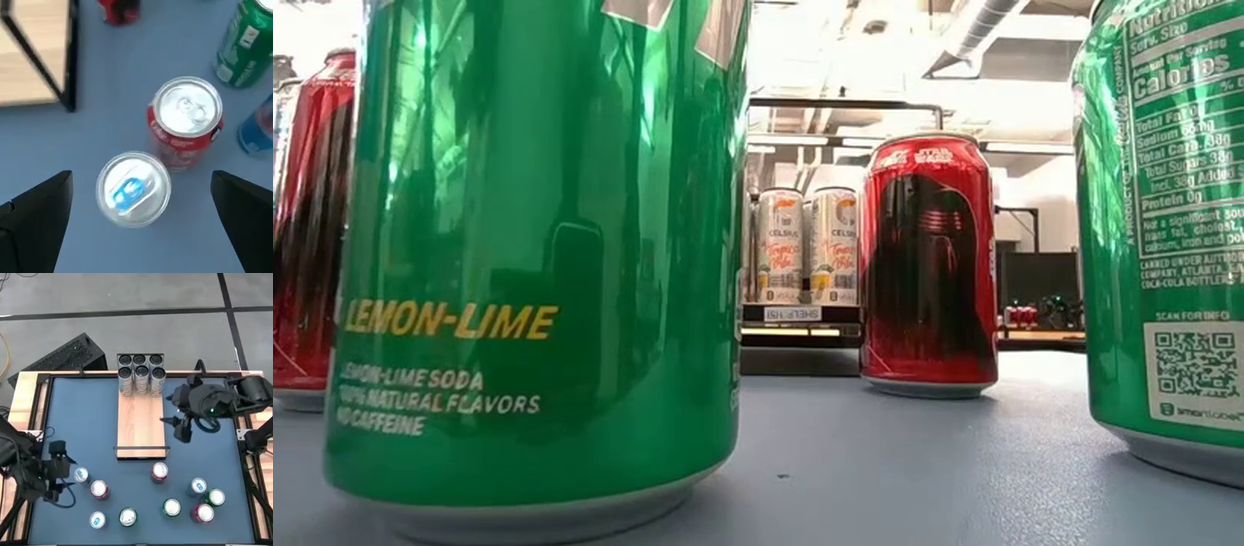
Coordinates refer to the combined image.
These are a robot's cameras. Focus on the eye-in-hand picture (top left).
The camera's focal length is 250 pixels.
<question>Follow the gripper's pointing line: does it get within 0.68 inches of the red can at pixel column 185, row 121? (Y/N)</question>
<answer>N.</answer>
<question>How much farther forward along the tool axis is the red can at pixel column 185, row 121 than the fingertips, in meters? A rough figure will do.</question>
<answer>0.09</answer>
